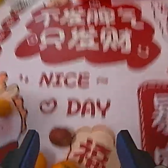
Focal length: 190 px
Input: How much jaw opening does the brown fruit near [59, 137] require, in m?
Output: 0.034
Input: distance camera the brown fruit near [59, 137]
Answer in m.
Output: 0.243
